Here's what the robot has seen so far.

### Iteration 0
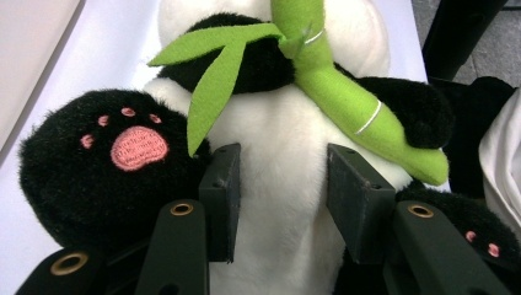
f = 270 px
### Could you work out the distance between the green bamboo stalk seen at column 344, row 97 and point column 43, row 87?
28.1 cm

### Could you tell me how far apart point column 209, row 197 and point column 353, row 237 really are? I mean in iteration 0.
4.3 cm

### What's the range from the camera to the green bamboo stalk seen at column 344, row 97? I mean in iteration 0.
10.0 cm


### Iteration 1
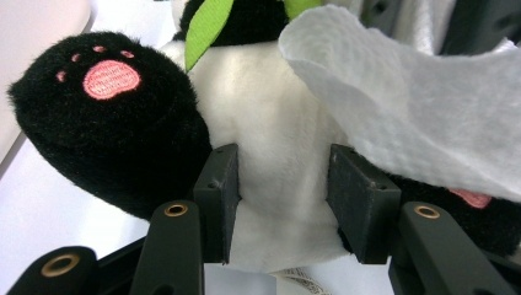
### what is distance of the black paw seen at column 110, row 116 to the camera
7.5 cm

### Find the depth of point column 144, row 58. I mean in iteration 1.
8.1 cm

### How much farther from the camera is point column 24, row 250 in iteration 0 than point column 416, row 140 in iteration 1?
11.1 cm


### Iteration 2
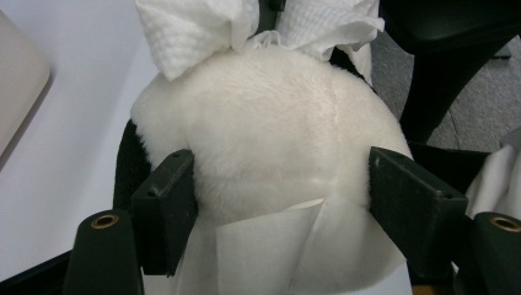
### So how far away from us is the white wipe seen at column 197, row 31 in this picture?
10.5 cm


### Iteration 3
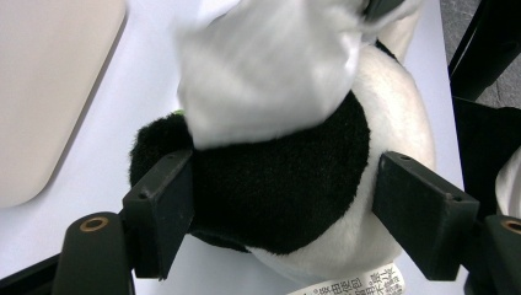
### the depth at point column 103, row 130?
25.7 cm

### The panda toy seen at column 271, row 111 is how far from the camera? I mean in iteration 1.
10.6 cm


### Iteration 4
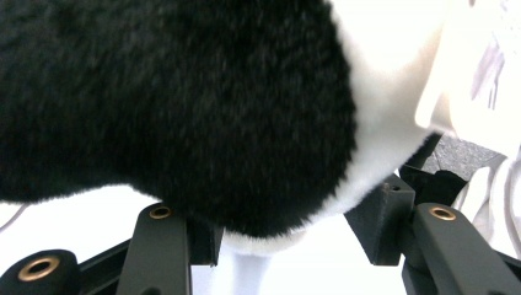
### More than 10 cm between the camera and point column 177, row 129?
No


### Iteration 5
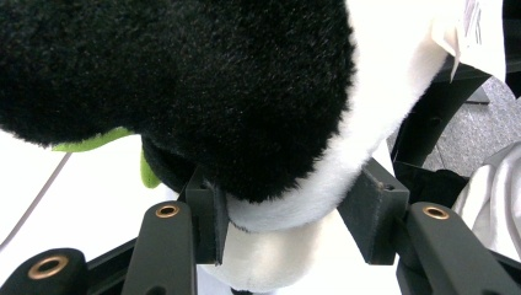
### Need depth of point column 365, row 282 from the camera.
21.4 cm

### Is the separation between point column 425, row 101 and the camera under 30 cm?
No

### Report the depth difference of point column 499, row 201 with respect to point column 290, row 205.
19.9 cm

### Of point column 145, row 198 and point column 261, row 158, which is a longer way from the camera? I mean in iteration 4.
Point column 145, row 198

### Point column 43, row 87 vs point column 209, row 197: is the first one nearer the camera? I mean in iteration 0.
No

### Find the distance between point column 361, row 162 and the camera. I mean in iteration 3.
10.0 cm

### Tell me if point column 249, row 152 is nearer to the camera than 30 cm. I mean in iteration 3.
Yes

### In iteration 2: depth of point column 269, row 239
8.3 cm

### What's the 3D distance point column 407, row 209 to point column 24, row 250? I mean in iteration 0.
25.4 cm

